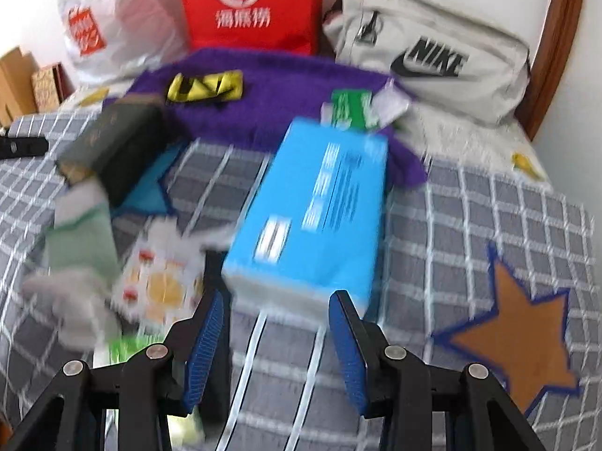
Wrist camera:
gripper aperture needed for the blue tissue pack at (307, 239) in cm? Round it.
Around 8 centimetres across.
